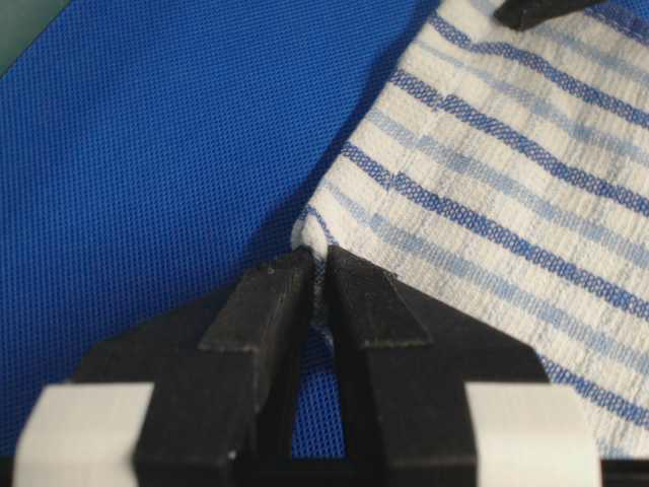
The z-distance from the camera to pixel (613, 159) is 16.9 cm.
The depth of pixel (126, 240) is 17.6 cm.
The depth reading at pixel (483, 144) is 17.1 cm.
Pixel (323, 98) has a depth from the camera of 18.8 cm.
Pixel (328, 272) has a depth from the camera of 14.8 cm.
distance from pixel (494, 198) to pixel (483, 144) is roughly 1.6 cm
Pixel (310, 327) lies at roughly 15.0 cm from the camera.
